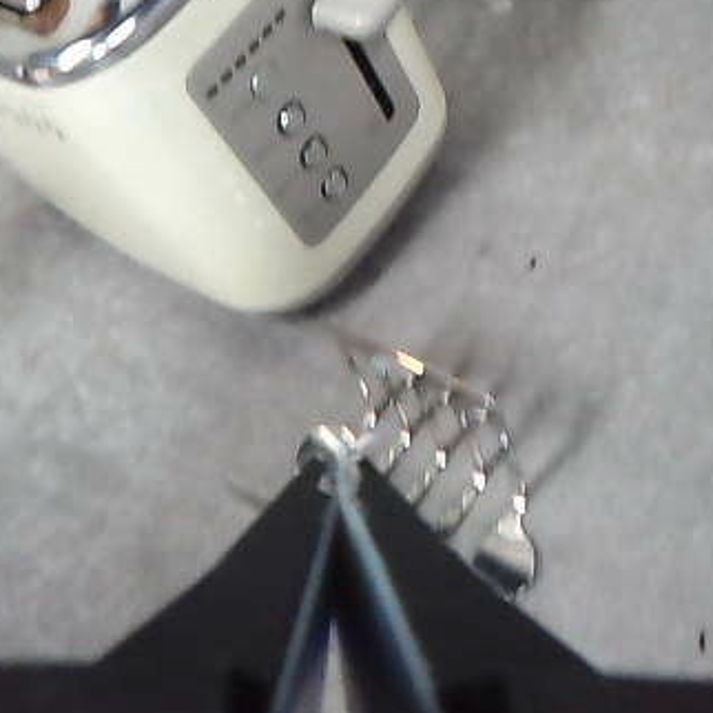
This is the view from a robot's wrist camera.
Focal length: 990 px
Relative to the jaws, the side-to-side position of the toaster is 0.050 m left.
